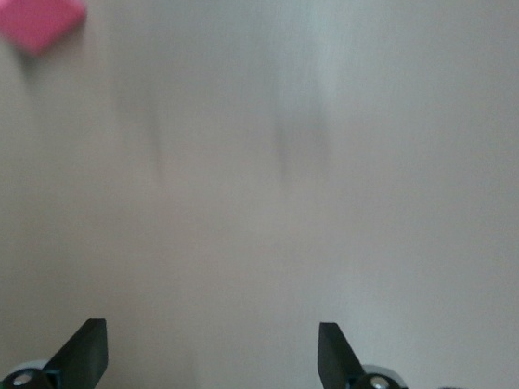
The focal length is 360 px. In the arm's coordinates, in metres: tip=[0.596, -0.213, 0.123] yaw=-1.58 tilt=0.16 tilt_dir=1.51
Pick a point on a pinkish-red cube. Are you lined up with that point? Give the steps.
Pinkish-red cube: pixel (24, 9)
Spot straight below the gripper: (248, 268)
Error right in the picture ≈ -0.148 m
Error up in the picture ≈ 0.195 m
Picture right, in the arm's axes = (cos(yaw), sin(yaw)) = (cos(-1.58), sin(-1.58)) = (-0.009, -1.000)
Picture up, in the arm's axes = (-sin(yaw), cos(yaw)) = (1.000, -0.009)
Move = error right × picture right + error up × picture up = -0.148 × (-0.009, -1.000) + 0.195 × (1.000, -0.009) = (0.196, 0.146) m
Goal = tip + move = (0.596, -0.213) + (0.196, 0.146) = (0.792, -0.067) m
Distance to move = √(0.196² + 0.146²) = 0.244 m
Lined up (within 0.02 m)? 0.244 ≥ 0.02, so no
